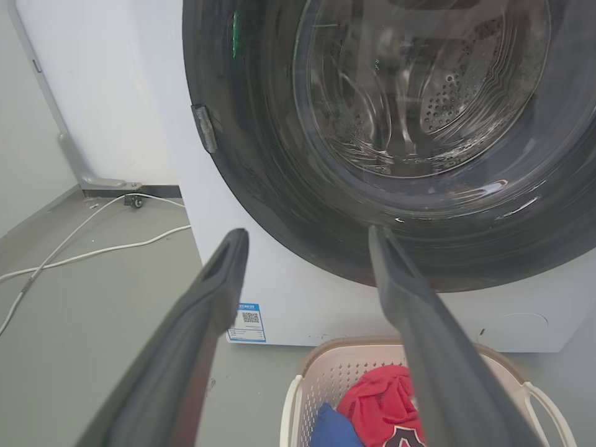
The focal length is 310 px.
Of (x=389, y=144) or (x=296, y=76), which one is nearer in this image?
(x=296, y=76)

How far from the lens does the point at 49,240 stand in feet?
3.16

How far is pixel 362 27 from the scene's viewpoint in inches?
11.73

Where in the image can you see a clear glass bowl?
(424, 93)

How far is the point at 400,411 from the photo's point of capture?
0.39 metres

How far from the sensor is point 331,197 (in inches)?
14.08

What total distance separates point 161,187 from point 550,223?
1.11 m

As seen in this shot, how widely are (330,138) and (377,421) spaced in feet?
1.21

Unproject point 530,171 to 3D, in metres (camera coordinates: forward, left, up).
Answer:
(0.327, -0.271, 0.060)

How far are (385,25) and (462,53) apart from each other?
90mm

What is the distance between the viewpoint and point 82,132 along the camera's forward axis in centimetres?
101.8

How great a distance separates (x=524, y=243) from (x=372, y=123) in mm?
224

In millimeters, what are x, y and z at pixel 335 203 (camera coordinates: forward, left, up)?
(357, -44, 24)

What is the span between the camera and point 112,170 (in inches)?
42.76

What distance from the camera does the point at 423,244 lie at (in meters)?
0.35

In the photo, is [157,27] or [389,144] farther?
[389,144]

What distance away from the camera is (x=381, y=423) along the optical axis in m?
0.38

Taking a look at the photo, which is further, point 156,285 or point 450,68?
point 156,285
